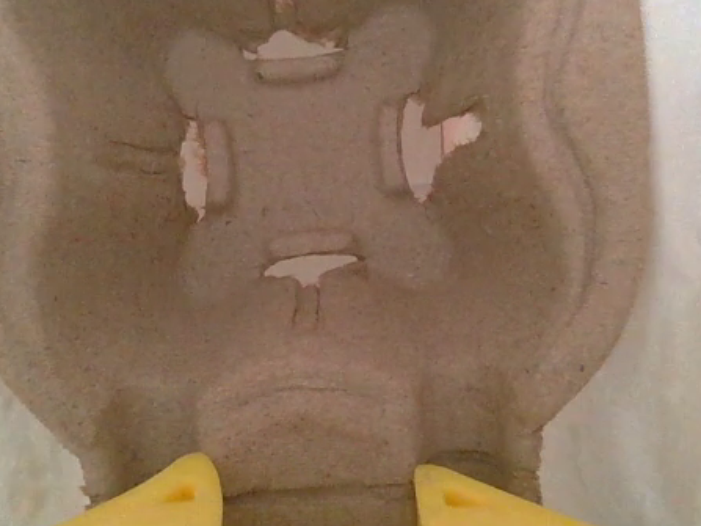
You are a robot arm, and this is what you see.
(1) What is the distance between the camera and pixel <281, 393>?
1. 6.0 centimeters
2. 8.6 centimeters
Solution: 2.
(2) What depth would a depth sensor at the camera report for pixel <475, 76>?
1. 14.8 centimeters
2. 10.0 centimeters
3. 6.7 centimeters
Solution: 2.
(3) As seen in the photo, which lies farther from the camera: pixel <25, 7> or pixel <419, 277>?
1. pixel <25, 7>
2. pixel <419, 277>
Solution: 2.
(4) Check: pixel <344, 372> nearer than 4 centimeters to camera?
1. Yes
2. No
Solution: 2.
